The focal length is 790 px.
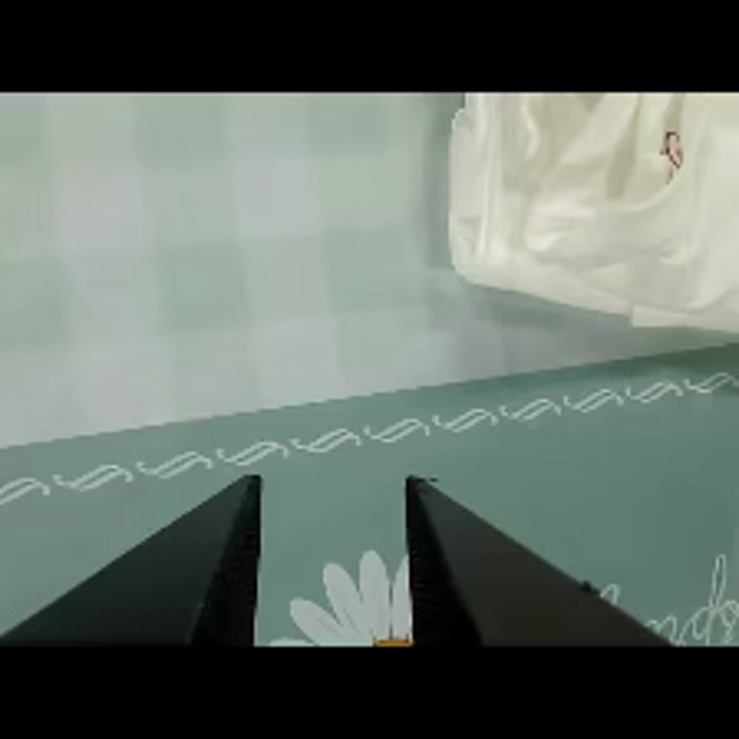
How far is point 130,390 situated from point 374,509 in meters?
0.124

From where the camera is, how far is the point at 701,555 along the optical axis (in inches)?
16.08

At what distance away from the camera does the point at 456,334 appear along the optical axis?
38.5 cm

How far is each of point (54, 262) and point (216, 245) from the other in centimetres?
7.0

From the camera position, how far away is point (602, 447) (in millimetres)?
400

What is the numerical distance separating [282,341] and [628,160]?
0.678 ft

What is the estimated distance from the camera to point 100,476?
1.128ft

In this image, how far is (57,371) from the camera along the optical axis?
0.343 meters

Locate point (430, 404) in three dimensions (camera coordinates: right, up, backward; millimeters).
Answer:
(41, -10, -380)

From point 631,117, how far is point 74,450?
0.323 m

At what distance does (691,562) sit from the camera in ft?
1.335

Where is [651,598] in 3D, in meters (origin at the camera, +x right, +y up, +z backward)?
(0.155, -0.110, -0.400)

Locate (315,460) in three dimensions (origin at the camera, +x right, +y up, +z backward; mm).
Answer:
(-14, -36, -366)

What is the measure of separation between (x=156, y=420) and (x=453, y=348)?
144 mm

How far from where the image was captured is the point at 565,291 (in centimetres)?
40.0

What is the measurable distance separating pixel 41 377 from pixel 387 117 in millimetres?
202

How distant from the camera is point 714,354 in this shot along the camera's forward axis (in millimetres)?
418

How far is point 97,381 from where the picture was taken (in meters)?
0.346
